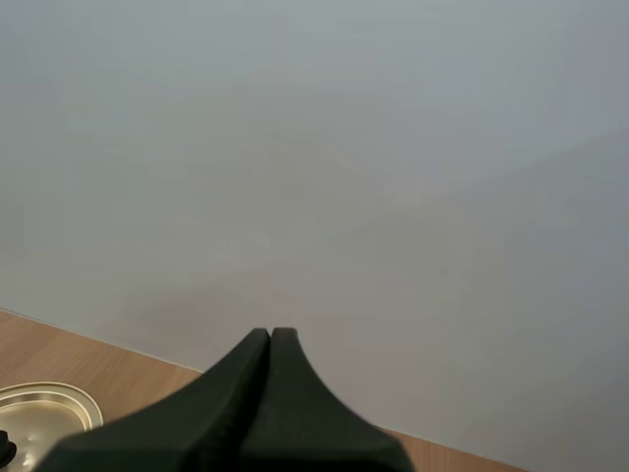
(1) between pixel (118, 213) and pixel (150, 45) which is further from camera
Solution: Pixel (118, 213) is the more distant one.
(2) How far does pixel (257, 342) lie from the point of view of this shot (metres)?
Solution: 0.103m from the camera.
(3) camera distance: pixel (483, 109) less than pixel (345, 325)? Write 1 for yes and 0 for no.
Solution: 1
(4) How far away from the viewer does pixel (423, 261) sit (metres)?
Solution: Somewhere near 0.385m.
